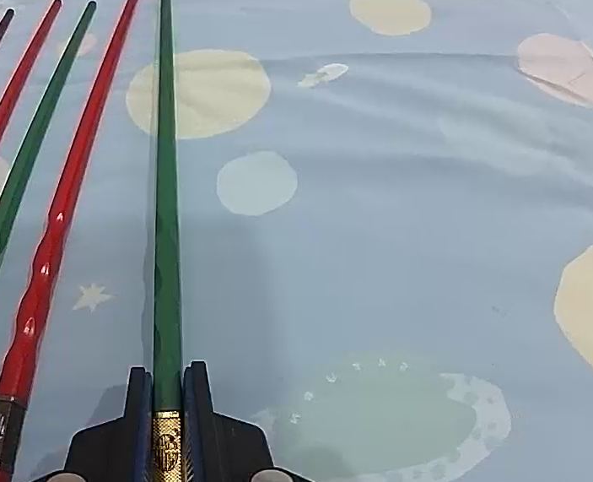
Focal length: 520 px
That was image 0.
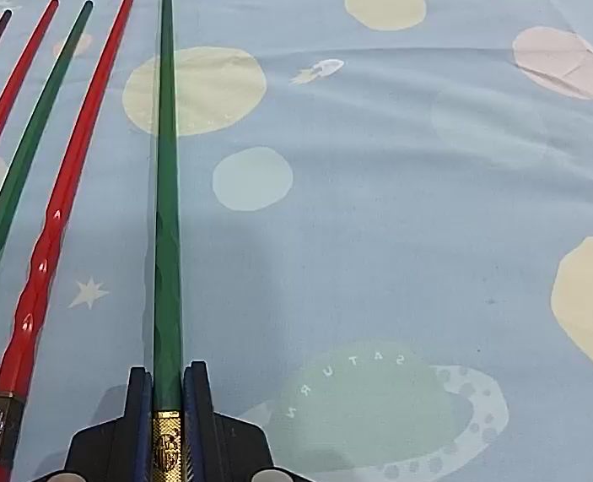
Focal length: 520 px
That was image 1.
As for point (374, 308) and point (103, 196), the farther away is point (103, 196).
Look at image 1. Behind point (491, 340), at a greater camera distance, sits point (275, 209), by 2.4 centimetres.
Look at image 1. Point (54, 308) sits 13.8 centimetres from the camera.
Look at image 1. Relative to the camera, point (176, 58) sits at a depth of 19.7 centimetres.
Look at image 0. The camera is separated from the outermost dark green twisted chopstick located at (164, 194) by 15.9 centimetres.
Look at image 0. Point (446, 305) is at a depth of 13.8 centimetres.
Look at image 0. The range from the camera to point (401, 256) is 14.6 centimetres.
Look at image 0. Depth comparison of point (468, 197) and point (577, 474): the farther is point (468, 197).
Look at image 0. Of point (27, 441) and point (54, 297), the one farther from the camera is point (54, 297).
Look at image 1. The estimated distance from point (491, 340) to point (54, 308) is 12.2 centimetres.
